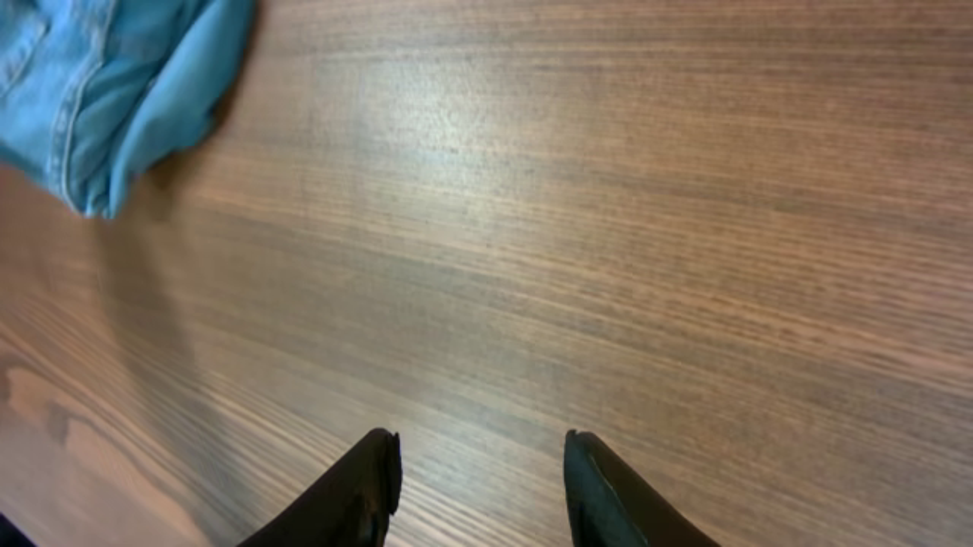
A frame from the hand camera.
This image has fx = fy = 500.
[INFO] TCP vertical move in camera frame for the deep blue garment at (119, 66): up
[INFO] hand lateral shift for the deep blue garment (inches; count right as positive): -9.2
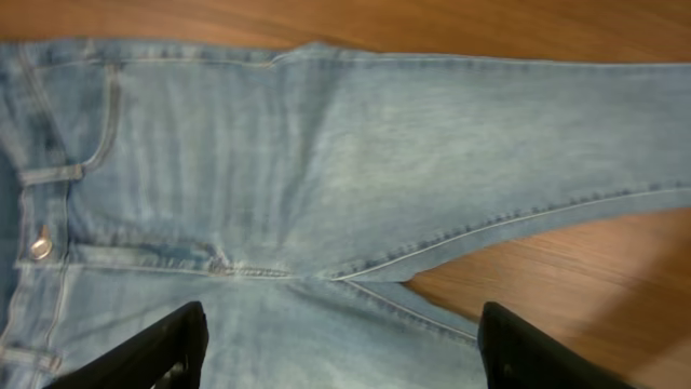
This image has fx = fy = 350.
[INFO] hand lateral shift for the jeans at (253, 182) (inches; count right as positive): -3.6
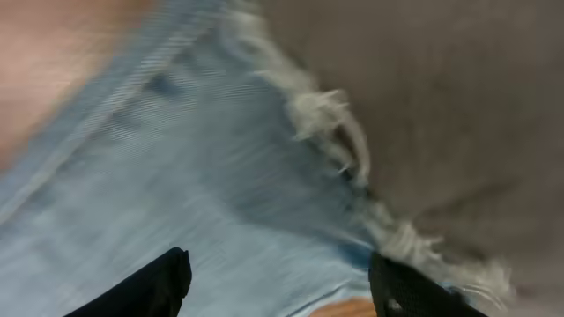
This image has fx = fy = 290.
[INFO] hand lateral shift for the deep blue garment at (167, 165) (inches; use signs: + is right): -1.6
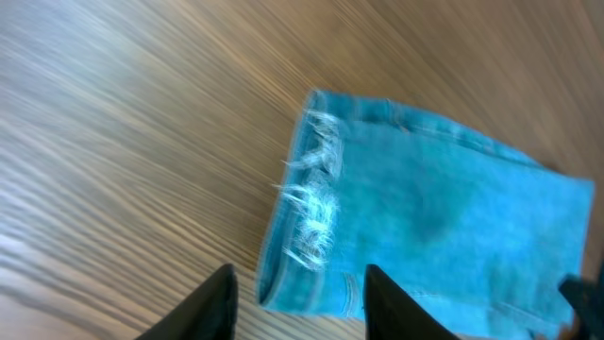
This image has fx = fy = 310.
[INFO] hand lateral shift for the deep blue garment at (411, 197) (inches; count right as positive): 4.6
